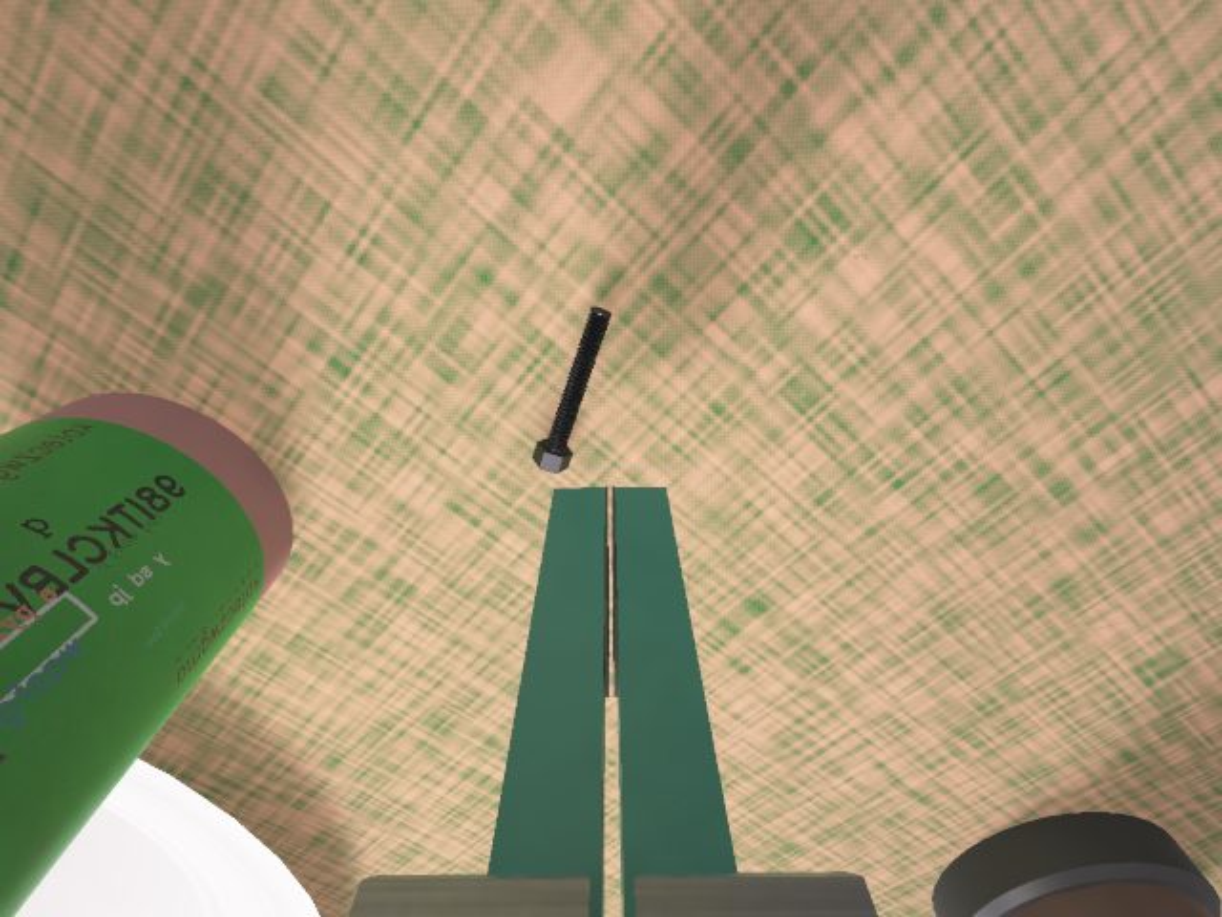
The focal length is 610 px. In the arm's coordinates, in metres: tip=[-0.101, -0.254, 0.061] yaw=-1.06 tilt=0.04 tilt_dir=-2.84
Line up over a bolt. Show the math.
Bolt: pixel (571, 396)
Spot straight below the gripper: (610, 469)
Offset right in the image ≈ -0.009 m
Offset up in the image ≈ 0.021 m
Image right, in the arm's axes = (cos(yaw), sin(yaw)) = (cos(-1.06), sin(-1.06)) = (0.489, -0.872)
Image up, in the arm's axes = (-sin(yaw), cos(yaw)) = (0.872, 0.489)
Move = offset right * image right + offset up * image up = -0.009 * (0.489, -0.872) + 0.021 * (0.872, 0.489) = (0.014, 0.018) m
Target = tip + move = (-0.101, -0.254) + (0.014, 0.018) = (-0.087, -0.236) m
Length of the move = sqrt(0.014^2 + 0.018^2) = 0.023 m
Lined up already (within 0.02 m)? 0.023 >= 0.02, so no
